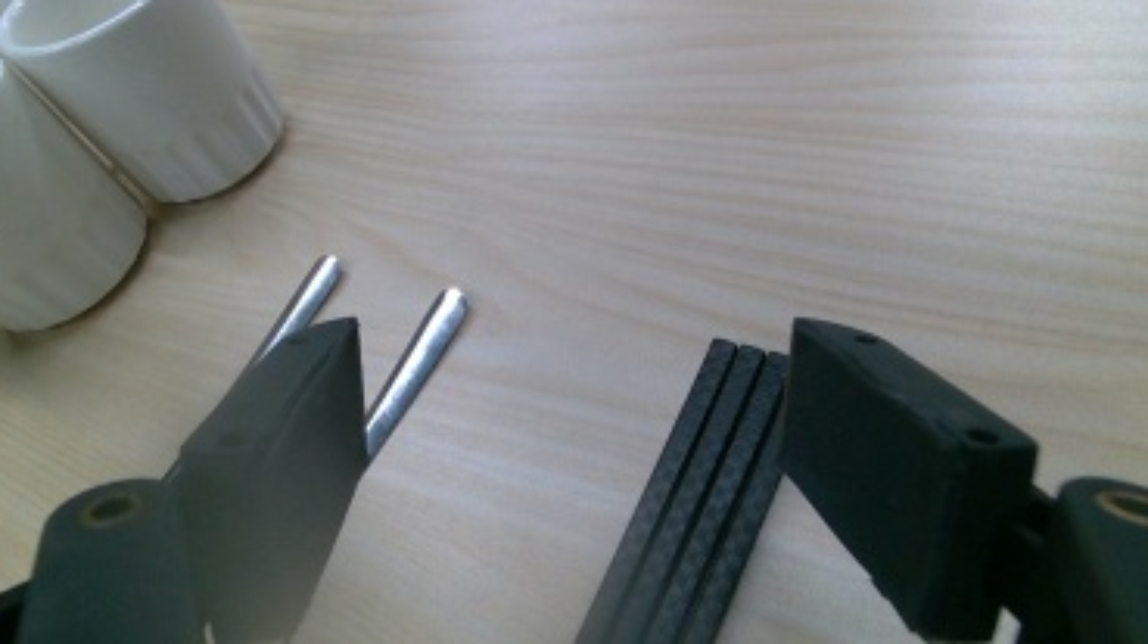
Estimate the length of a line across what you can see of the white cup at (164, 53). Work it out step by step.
Actual span ≈ 5.8 cm
Endpoints: (86, 132), (216, 2)
Apparent span = √((216 - 86)² + (132 - 2)²) = 184 px
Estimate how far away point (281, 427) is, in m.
0.07
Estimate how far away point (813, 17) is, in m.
0.22
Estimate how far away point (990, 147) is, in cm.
17.7
